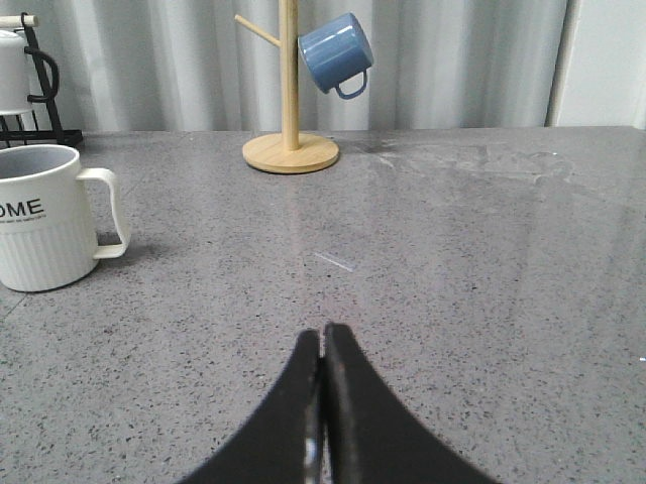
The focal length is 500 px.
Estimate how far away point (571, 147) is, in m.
0.682
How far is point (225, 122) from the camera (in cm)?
80.1
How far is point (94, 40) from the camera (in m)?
0.725
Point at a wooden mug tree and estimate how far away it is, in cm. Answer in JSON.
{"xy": [290, 150], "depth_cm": 64.8}
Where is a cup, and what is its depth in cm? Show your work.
Location: (50, 247)
Edge pixels: (65, 146), (65, 284)
Apparent size = 284 - 146 = 138 px
Physical size ≈ 11.1 cm
Distance = focal length * physical size / apparent size = 500 * 11.1 / 138 = 40.2 cm
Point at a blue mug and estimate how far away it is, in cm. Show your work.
Location: (335, 50)
Edge pixels: (312, 74), (369, 46)
Apparent size = sqrt((369 - 312)^2 + (74 - 46)^2) = 64 px
Physical size ≈ 7.5 cm
Distance = focal length * physical size / apparent size = 500 * 7.5 / 64 = 58.6 cm
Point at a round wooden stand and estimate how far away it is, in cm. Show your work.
Location: (265, 153)
Edge pixels: (242, 152), (338, 152)
Apparent size = 338 - 242 = 96 px
Physical size ≈ 12.4 cm
Distance = focal length * physical size / apparent size = 500 * 12.4 / 96 = 64.6 cm
